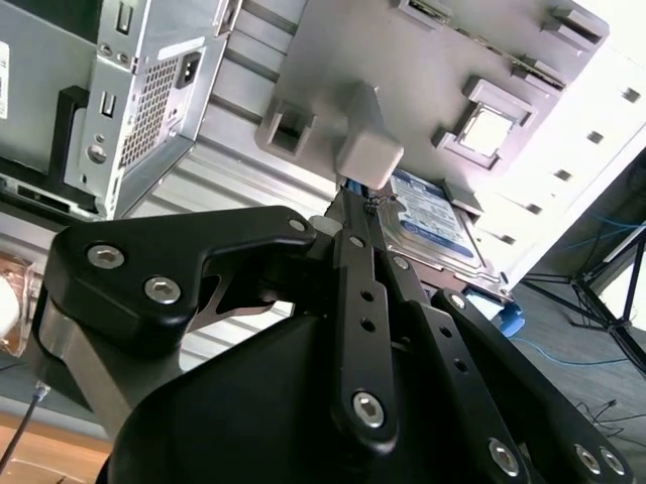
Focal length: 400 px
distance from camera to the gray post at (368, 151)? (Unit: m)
approximately 0.211 m

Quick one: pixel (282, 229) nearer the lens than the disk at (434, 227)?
yes

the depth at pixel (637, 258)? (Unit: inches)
approximately 43.4 in

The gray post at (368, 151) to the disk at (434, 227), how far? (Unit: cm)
approximately 9.6 cm

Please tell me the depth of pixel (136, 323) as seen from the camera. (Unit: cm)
approximately 6.7 cm

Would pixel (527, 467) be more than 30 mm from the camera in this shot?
yes

